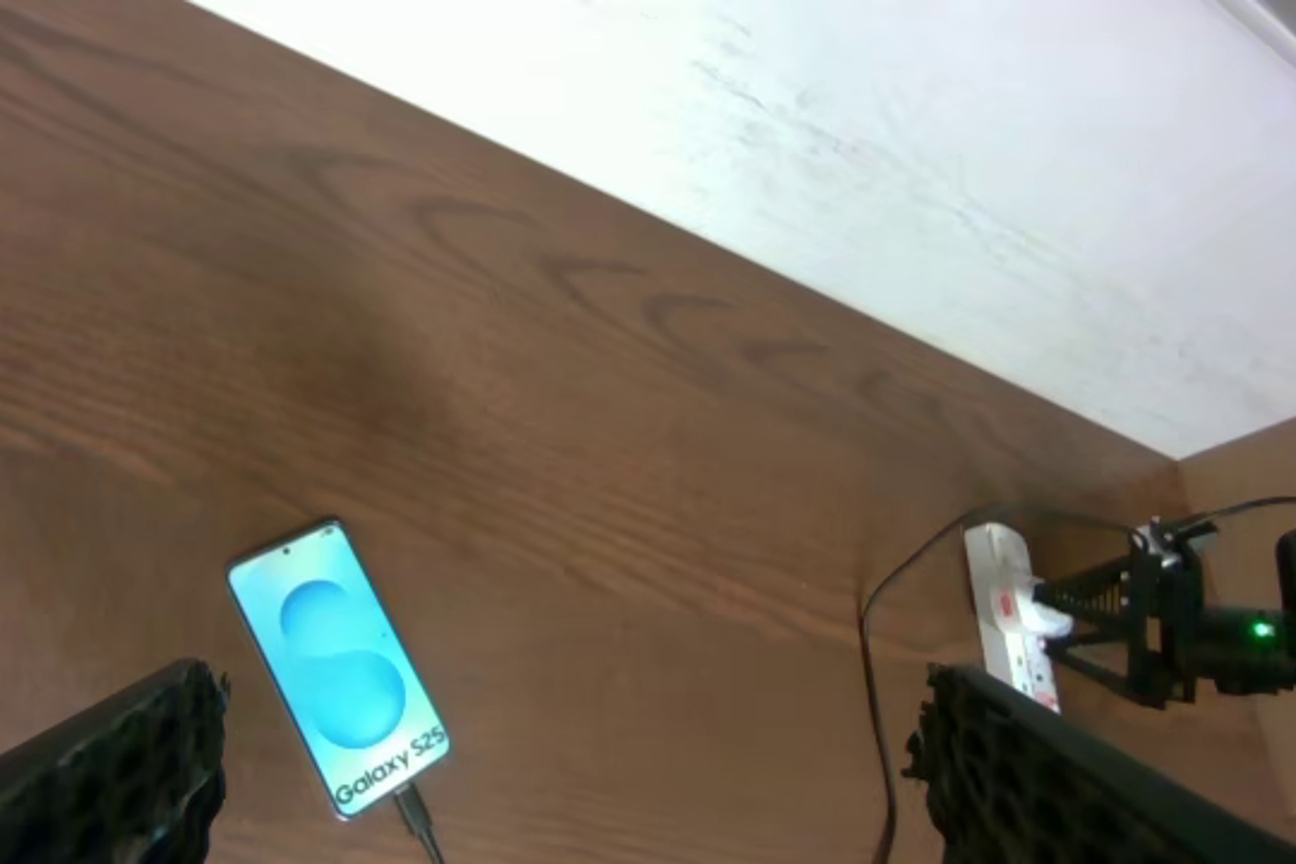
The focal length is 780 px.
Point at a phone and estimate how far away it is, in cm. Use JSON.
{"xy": [320, 627], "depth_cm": 42.4}
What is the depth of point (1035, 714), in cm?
7.8
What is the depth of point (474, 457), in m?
0.519
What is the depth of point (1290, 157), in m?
0.597
